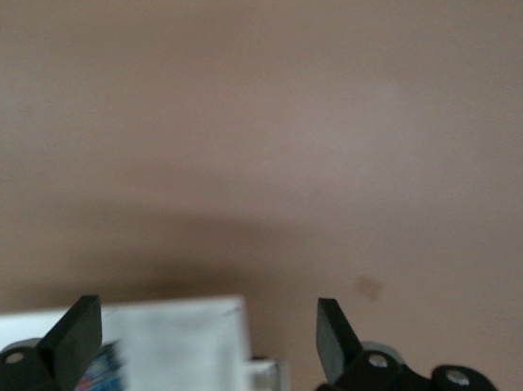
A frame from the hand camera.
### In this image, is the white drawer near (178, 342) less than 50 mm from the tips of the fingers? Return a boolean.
false

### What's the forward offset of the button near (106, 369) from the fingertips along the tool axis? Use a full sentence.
The button near (106, 369) lies ahead of the gripper tips, along the gripper axis, by 8.1 cm.

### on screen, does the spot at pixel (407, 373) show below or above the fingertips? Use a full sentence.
The spot at pixel (407, 373) appears below the fingertips in the 2D image.

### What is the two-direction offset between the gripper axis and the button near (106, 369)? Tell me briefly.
Move 7.8 cm left and 8.8 cm down.

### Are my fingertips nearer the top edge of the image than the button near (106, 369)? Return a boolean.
True.

